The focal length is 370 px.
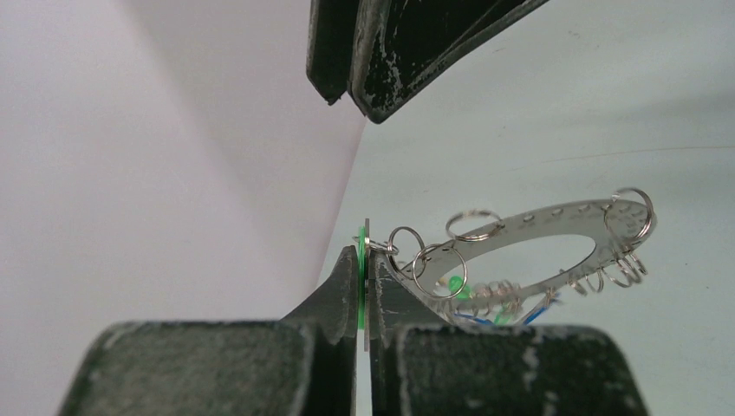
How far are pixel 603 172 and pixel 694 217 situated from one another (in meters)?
0.091

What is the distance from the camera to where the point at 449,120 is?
60.0 cm

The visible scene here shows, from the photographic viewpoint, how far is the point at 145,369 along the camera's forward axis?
3.2 cm

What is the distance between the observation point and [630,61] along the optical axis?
40.5 cm

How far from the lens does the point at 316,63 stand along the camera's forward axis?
0.380 ft

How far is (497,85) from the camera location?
0.543 meters

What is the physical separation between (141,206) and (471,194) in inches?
19.69

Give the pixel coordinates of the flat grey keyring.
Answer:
(537, 224)

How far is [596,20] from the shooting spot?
452 mm

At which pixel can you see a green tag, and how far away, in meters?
[361, 279], 0.109 meters

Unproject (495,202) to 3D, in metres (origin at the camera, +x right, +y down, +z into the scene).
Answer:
(0.162, -0.008, 0.483)

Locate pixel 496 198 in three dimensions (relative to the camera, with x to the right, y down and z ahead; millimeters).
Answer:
(164, -14, 485)

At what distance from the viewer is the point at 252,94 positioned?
0.669 metres

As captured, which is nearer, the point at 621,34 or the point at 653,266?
the point at 653,266

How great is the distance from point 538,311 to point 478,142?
0.825 feet

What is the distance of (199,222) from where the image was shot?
0.627m

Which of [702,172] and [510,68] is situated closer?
[702,172]

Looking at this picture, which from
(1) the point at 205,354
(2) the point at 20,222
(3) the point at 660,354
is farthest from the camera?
(2) the point at 20,222

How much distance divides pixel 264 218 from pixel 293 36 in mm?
351
